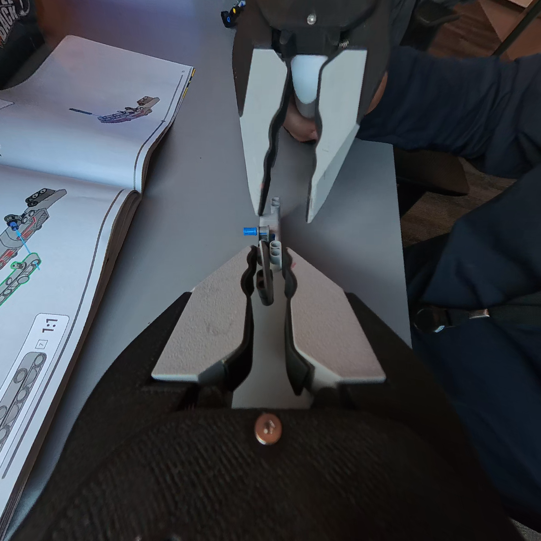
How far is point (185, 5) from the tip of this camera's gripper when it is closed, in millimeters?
405

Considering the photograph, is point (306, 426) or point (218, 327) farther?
point (218, 327)

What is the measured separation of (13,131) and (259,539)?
0.264m

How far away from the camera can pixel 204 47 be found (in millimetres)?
283

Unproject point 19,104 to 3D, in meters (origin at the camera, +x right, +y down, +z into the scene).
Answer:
(-0.195, -0.129, 0.176)

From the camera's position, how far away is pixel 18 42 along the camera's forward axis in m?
0.204

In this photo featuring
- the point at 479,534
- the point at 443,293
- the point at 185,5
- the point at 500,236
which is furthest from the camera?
the point at 185,5

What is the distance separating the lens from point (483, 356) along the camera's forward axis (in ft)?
0.685

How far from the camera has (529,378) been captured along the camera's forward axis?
183mm

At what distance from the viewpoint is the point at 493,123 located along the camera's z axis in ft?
0.900

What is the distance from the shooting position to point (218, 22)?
1.028 feet

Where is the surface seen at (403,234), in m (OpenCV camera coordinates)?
(0.758, -0.208, 1.292)

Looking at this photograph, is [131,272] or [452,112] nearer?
[131,272]

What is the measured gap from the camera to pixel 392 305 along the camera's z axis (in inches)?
7.42

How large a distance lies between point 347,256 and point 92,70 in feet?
1.019

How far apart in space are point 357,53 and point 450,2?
1.091m

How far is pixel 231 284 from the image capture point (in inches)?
3.90

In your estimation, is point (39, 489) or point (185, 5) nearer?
point (39, 489)

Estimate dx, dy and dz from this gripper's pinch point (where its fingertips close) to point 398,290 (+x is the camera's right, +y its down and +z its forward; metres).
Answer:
(0.110, 0.033, 0.043)

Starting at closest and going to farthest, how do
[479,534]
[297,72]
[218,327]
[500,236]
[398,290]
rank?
[479,534], [218,327], [297,72], [398,290], [500,236]

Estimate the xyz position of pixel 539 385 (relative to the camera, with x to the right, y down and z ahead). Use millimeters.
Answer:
(211, 90, 178)

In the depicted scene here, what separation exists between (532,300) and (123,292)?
0.321 m

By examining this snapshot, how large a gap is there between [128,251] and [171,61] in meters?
0.243

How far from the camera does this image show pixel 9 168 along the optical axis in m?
0.156

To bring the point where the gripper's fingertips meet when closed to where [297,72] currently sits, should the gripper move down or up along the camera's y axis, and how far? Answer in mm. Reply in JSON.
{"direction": "up", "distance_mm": 127}

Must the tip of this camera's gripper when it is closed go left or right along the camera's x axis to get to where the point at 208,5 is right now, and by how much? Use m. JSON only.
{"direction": "left", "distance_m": 0.089}

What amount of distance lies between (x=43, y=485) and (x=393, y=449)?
16.2 centimetres
